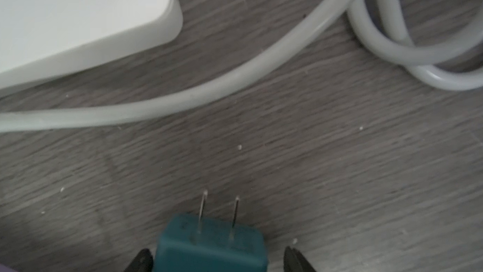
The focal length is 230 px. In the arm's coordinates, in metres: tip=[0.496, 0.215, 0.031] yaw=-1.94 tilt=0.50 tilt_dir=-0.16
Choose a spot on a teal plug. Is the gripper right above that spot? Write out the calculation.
Teal plug: pixel (211, 262)
Where the gripper would land: (223, 260)
Offset right in the picture: about -0.002 m
Offset up in the picture: about 0.008 m
Picture right, in the arm's axes = (cos(yaw), sin(yaw)) = (cos(-1.94), sin(-1.94)) = (-0.361, -0.933)
Picture up, in the arm's axes = (-sin(yaw), cos(yaw)) = (0.933, -0.361)
Move = offset right * picture right + offset up * picture up = -0.002 * (-0.361, -0.933) + 0.008 * (0.933, -0.361) = (0.008, -0.001) m
Target = tip + move = (0.496, 0.215) + (0.008, -0.001) = (0.504, 0.214) m
Length of the move = sqrt(0.008^2 + (-0.001)^2) = 0.008 m
Lined up (within 0.02 m)? 0.008 < 0.02, so yes
